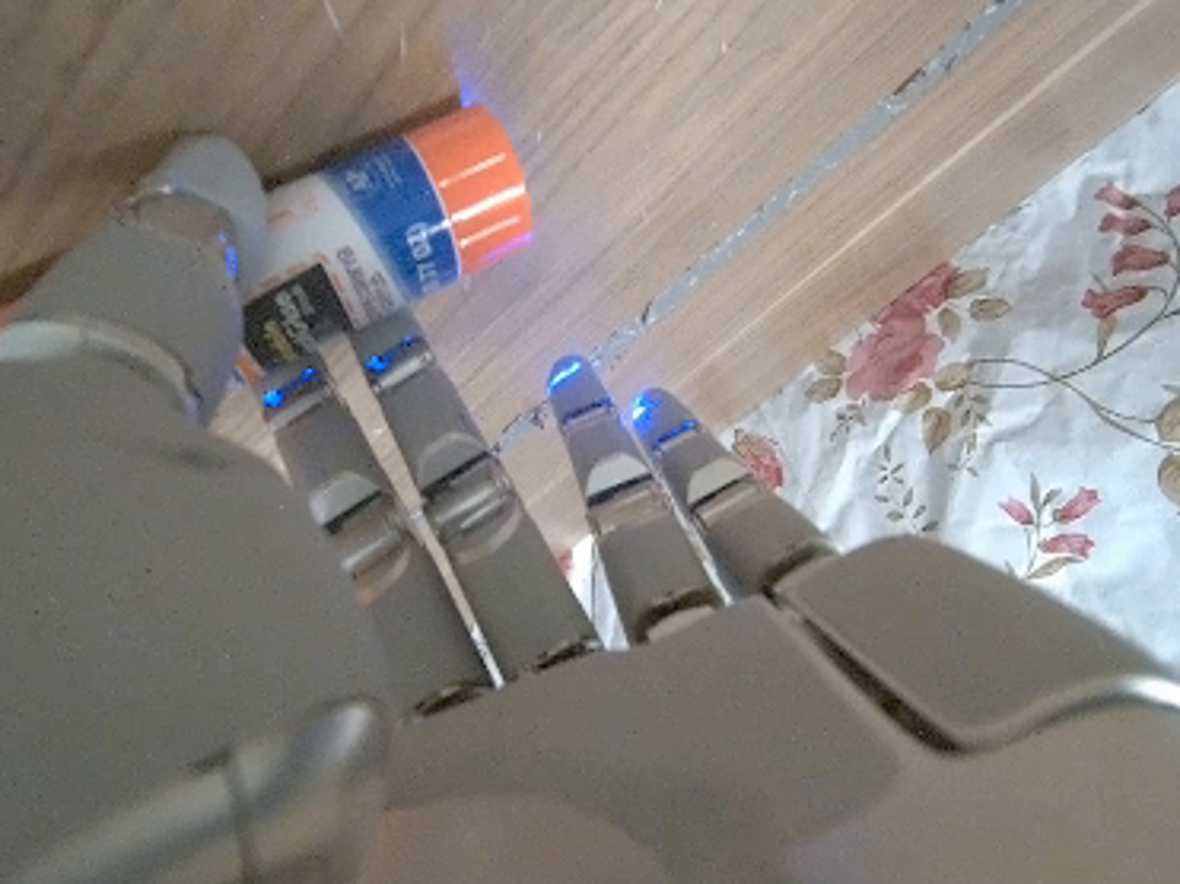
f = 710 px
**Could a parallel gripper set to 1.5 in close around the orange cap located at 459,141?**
Yes

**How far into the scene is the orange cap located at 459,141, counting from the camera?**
13.0 cm

